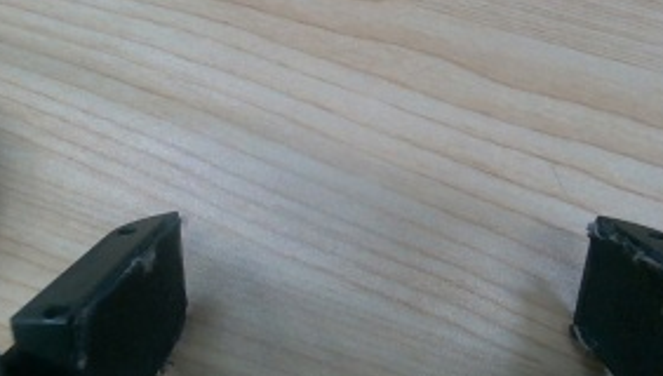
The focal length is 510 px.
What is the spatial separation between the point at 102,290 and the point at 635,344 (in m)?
0.08

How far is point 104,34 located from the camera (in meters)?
0.14

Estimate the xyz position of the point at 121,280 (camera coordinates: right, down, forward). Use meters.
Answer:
(-0.028, 0.013, 0.068)

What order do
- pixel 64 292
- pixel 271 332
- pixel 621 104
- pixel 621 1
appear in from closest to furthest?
pixel 64 292 → pixel 271 332 → pixel 621 104 → pixel 621 1

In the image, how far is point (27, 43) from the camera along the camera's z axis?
0.467 feet

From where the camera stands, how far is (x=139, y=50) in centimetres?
14.1

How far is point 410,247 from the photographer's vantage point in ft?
0.36

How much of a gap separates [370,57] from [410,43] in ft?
0.04

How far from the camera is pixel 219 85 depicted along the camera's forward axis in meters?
0.14

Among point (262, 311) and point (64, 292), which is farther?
point (262, 311)

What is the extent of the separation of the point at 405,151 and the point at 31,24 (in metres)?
0.11

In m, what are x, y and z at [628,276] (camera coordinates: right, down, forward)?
(0.045, 0.014, 0.077)

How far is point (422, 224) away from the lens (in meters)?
0.11

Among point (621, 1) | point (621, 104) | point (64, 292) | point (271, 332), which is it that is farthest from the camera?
point (621, 1)

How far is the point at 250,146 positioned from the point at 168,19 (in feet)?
0.17

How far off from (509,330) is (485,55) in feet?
0.25

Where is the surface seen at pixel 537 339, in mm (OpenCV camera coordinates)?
(41, 31, 101)

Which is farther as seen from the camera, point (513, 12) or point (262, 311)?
point (513, 12)

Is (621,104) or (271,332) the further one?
(621,104)

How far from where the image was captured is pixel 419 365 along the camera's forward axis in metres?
0.10

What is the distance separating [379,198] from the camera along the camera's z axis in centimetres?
11.7

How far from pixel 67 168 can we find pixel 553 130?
11.8cm

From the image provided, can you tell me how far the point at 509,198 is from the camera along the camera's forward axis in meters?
0.12
